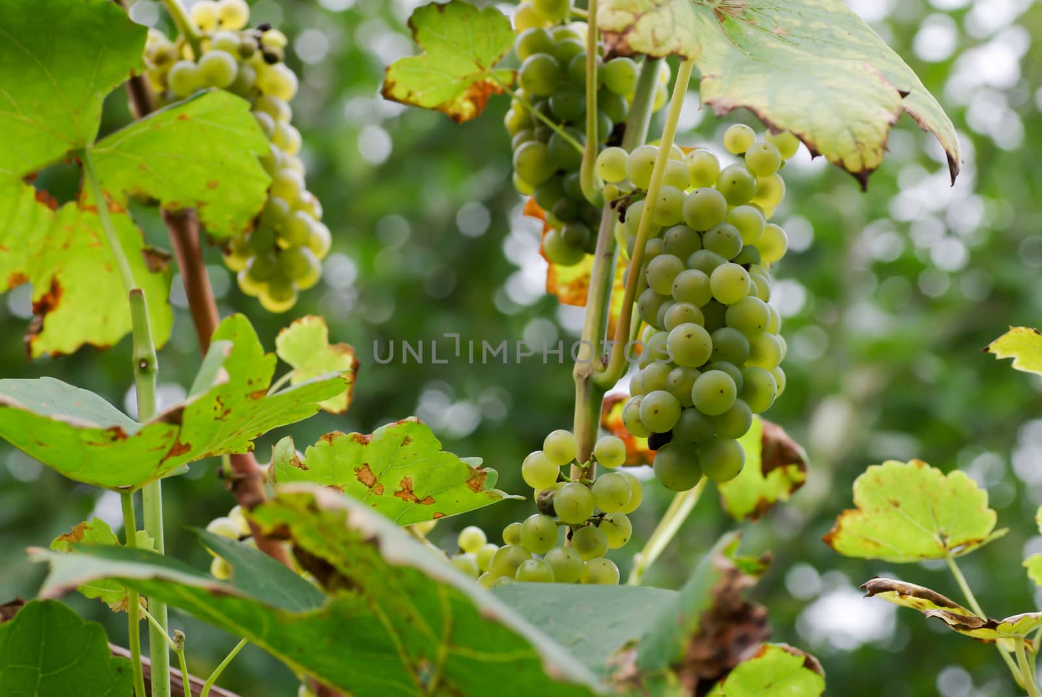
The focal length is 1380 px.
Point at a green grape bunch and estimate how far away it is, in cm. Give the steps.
Location: (703, 299)
Edges: (690, 486), (731, 127)
Span in the image = √((731 - 690)² + (486 - 127)²) = 361 px
True span ≈ 12.3 cm
Distance from the camera = focal length × true span / span in the image = 1380 × 12.3 / 361 = 47.0 cm
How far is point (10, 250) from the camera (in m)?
0.615
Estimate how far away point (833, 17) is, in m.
0.464
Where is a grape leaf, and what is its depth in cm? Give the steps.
Location: (393, 472)
Edges: (274, 453), (520, 497)
Span in the image = √((520 - 274)² + (497 - 453)²) = 250 px
True span ≈ 8.3 cm
Distance from the camera = focal length × true span / span in the image = 1380 × 8.3 / 250 = 45.8 cm
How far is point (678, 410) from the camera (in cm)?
45.9
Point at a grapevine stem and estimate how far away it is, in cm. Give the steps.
Location: (644, 229)
Edges: (607, 389), (685, 60)
Span in the image = √((685 - 607)² + (389 - 60)²) = 338 px
True span ≈ 11.0 cm
Distance from the camera = focal length × true span / span in the image = 1380 × 11.0 / 338 = 44.9 cm
